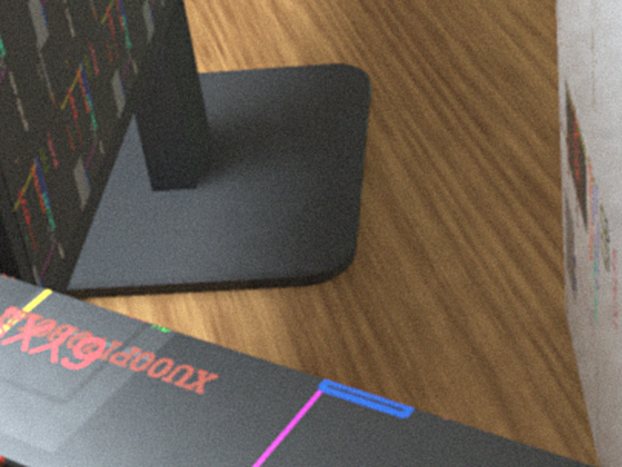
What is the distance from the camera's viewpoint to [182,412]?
313 mm

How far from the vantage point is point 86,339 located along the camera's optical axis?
13.36 inches

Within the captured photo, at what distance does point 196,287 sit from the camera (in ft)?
2.221

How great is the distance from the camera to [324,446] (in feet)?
0.975

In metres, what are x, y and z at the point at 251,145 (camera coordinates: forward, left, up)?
(0.773, 0.034, 0.050)

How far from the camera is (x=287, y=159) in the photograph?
756 millimetres

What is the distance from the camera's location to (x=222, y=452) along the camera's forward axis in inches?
11.81

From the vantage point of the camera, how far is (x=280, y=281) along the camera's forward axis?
0.670 m

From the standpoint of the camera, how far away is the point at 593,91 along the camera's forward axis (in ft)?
1.478

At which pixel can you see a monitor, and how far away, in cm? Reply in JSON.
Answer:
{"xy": [70, 45], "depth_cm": 50.3}

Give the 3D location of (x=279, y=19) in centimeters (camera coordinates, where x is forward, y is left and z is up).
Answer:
(92.8, 2.2, 14.7)
